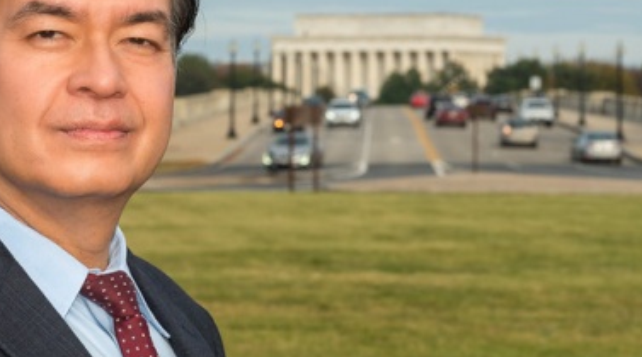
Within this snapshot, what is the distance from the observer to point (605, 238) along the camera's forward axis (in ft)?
97.7

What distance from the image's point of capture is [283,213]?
36244 millimetres

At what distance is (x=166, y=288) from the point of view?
3412 millimetres

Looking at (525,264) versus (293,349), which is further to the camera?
(525,264)

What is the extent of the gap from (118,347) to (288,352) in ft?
45.7

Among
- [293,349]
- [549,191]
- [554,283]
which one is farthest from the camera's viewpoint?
[549,191]

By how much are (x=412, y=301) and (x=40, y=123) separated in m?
18.2

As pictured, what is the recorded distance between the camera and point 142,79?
3.03 meters

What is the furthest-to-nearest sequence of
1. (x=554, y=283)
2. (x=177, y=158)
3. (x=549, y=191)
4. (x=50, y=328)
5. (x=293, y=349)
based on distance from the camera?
1. (x=177, y=158)
2. (x=549, y=191)
3. (x=554, y=283)
4. (x=293, y=349)
5. (x=50, y=328)

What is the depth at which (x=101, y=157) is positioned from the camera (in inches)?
116

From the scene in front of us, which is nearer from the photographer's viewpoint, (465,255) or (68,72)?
(68,72)

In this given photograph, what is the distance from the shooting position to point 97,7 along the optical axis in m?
2.93

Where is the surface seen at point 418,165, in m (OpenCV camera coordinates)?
(3.33, -0.44, 64.33)

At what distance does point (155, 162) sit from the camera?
3099mm

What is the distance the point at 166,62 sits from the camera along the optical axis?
3.08m

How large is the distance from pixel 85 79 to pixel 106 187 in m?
0.17

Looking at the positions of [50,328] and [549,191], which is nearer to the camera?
[50,328]

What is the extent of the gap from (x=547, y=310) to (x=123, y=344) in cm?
1750

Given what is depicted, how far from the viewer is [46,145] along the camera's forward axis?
9.55ft

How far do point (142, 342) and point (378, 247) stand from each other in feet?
83.3

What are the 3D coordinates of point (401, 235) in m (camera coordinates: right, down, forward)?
(1.31, 0.93, 30.70)

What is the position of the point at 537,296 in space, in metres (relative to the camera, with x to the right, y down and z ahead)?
(2.48, 1.36, 21.50)

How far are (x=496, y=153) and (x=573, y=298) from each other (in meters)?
51.9
